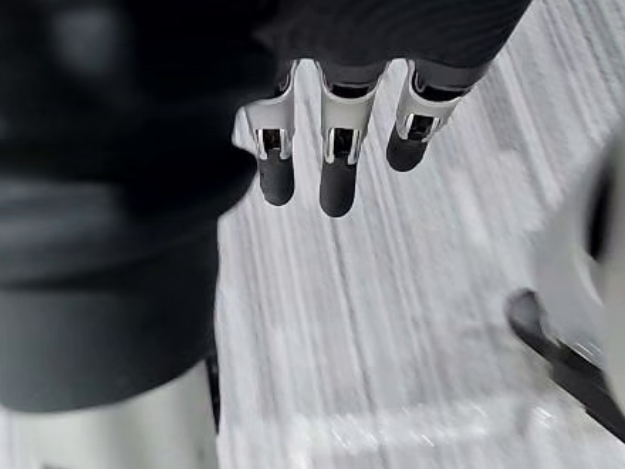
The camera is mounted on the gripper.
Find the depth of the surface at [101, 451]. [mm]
65 mm
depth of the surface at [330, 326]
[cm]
61.2 cm
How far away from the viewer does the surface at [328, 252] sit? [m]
0.636 m
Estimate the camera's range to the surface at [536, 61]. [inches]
22.5 in
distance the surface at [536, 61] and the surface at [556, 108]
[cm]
7.4 cm
